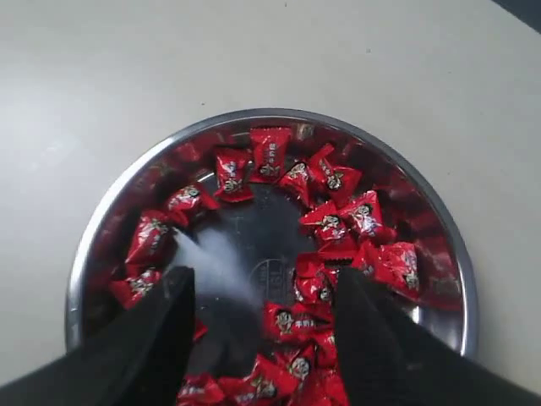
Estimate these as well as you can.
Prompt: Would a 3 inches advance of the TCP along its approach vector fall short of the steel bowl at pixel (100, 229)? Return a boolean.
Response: True

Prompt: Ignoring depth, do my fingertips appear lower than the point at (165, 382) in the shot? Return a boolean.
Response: False.

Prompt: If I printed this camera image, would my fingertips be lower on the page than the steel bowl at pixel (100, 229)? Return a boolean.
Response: True.

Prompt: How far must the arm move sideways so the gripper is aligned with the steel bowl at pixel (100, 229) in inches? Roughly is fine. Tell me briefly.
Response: 4 inches left to line up with the steel bowl at pixel (100, 229).

